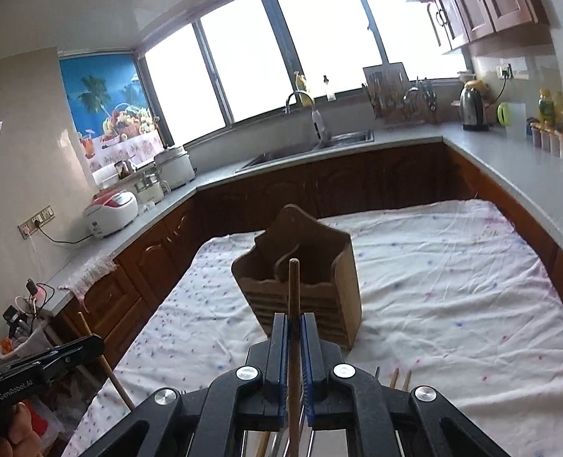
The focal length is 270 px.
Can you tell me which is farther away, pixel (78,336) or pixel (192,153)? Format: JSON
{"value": "pixel (192,153)"}
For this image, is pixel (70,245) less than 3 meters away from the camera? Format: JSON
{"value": true}
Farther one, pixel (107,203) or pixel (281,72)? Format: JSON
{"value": "pixel (281,72)"}
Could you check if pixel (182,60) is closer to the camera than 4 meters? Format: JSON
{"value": true}
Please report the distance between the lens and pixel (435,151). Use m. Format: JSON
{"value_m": 1.10}
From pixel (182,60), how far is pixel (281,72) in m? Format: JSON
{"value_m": 0.93}
